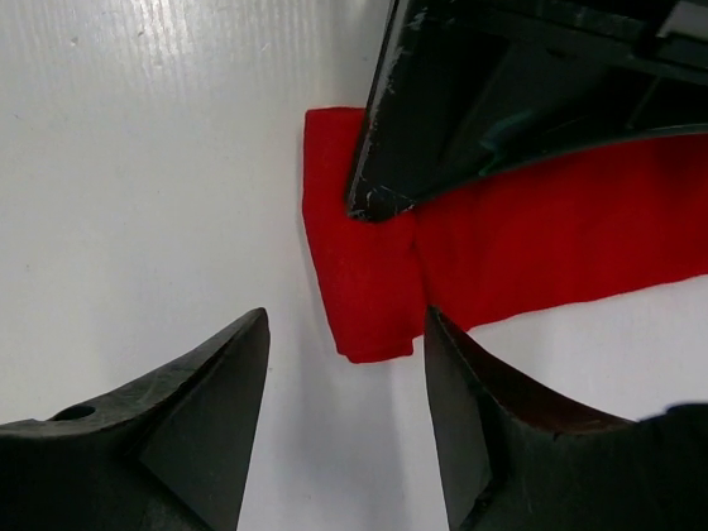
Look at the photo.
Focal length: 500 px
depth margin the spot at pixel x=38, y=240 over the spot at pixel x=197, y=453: 9.1 centimeters.
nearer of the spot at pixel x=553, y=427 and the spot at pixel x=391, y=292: The spot at pixel x=553, y=427.
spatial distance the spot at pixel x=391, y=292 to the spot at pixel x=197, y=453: 10.5 centimeters.
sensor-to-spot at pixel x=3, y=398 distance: 19.3 centimeters.
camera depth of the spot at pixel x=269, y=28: 16.9 centimeters.
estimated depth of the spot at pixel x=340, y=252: 17.1 centimeters.
